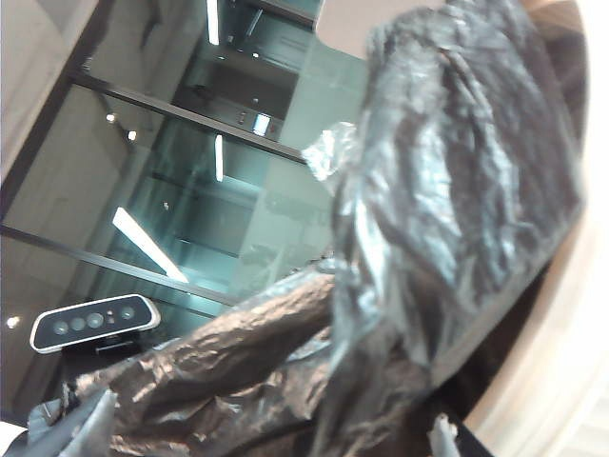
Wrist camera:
Comparing the spot at pixel (256, 53) and the spot at pixel (26, 357), the smaller distance from the camera belongs to the spot at pixel (26, 357).
Comparing the spot at pixel (223, 15) and the spot at pixel (13, 220), the smaller distance from the camera belongs to the spot at pixel (13, 220).
Comparing the spot at pixel (18, 149) and the spot at pixel (127, 70), the smaller distance from the camera belongs to the spot at pixel (18, 149).
The actual distance between the spot at pixel (13, 220) and the spot at pixel (277, 204) is close to 5.3 feet.
Measured point to point, the spot at pixel (18, 149) and the spot at pixel (256, 53) are 5.9 feet apart.
In this image, the depth of the spot at pixel (277, 204) is roughly 9.7 feet.
